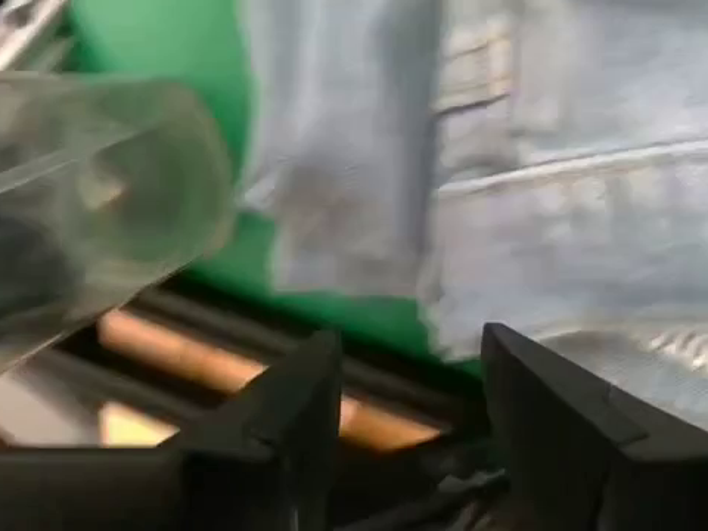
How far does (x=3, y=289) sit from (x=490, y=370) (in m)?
0.121

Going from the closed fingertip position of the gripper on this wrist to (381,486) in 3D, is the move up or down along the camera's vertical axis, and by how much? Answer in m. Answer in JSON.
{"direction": "down", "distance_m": 0.048}

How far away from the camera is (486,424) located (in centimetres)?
18.1

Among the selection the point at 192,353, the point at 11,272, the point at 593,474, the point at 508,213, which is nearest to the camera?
the point at 593,474

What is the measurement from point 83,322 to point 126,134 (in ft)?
0.191

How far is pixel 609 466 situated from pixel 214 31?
18.1 centimetres

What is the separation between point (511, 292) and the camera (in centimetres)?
16.6

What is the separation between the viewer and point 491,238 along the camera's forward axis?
0.164m

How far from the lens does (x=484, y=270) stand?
0.167 meters

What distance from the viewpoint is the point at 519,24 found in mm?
144

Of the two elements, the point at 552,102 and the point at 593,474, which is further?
the point at 552,102

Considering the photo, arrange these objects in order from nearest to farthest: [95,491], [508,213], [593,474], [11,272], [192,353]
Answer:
[95,491]
[593,474]
[11,272]
[508,213]
[192,353]

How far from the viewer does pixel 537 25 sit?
5.60 inches

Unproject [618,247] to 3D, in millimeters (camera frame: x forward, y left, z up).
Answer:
(150, -84, 6)

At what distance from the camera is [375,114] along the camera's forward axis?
162 millimetres

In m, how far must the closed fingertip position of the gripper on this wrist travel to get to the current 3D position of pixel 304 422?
0.045

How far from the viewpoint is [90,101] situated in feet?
0.453

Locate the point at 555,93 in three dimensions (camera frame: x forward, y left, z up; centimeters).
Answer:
(14.7, -6.3, 5.3)

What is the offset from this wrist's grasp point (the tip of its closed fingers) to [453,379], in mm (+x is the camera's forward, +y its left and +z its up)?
(85, -27, -28)

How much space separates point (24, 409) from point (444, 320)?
10.25 inches

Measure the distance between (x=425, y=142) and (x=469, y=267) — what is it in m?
0.046

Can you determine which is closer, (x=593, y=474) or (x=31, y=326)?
(x=593, y=474)

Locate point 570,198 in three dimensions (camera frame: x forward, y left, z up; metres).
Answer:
(0.152, -0.069, 0.021)

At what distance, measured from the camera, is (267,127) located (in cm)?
17.7

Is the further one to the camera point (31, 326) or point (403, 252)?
point (403, 252)

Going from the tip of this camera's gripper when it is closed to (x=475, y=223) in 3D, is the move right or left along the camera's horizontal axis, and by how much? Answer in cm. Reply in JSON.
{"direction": "right", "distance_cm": 2.9}
